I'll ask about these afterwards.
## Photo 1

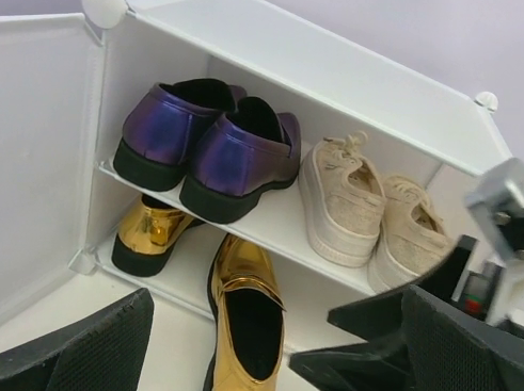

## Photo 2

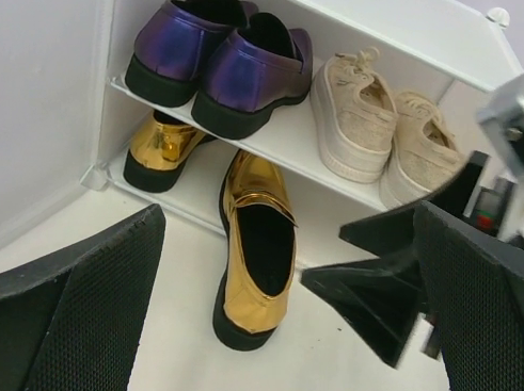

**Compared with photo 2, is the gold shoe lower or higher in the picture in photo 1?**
Lower

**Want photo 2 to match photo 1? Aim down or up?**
Up

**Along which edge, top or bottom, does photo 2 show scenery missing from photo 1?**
Bottom

